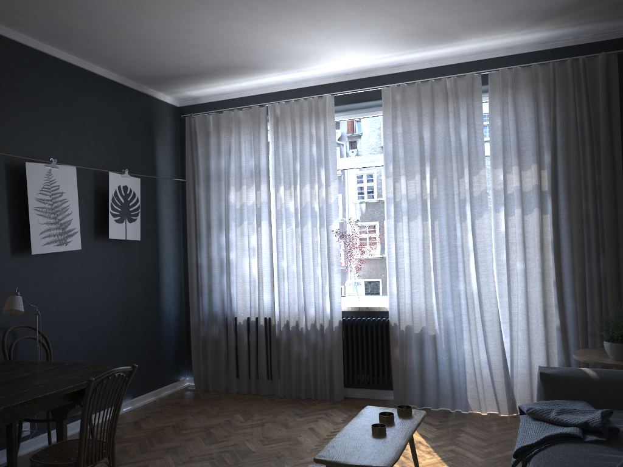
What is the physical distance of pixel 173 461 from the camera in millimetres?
3559

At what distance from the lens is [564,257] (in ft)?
13.7

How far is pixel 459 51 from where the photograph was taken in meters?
4.56

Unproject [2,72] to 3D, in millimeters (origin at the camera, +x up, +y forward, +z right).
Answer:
(1189, 3785, -2166)

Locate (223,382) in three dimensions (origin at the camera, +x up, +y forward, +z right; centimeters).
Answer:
(-138, 530, -86)

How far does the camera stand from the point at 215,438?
398 centimetres

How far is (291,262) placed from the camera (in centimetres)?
502

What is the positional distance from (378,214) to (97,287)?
259cm

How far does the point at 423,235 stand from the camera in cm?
457

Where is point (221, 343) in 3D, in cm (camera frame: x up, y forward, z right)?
(-100, 530, -88)

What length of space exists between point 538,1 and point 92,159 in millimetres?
3629

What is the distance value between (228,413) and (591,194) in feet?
11.2

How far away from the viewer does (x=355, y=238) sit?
5229 millimetres

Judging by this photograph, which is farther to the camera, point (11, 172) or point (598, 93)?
point (598, 93)

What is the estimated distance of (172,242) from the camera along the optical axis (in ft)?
18.2

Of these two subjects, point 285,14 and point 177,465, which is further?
point 285,14

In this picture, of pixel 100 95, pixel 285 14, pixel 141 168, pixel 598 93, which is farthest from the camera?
pixel 141 168

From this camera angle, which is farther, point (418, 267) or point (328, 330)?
point (328, 330)

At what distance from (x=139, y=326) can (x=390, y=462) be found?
3.54 meters

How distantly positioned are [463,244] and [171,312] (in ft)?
9.70

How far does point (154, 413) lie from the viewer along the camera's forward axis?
15.4 feet

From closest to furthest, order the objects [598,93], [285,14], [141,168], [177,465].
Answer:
[177,465]
[285,14]
[598,93]
[141,168]

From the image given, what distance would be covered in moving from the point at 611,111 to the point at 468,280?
1669 millimetres
